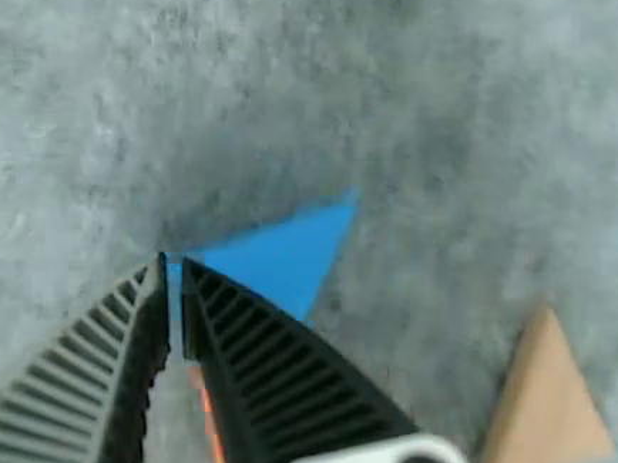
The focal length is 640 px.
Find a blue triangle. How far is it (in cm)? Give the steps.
Pixel: (284, 258)
Edges: (271, 225), (305, 317)
Apparent span = sqrt((305 - 271)^2 + (317 - 225)^2) = 98 px
Real span: about 2.1 cm
Depth = focal length * real span / apparent span = 640 * 2.1 / 98 = 13.7 cm
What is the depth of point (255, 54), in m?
0.138
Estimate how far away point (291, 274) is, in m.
0.134
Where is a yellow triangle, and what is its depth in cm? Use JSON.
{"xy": [550, 429], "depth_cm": 14.9}
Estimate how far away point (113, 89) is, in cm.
13.4
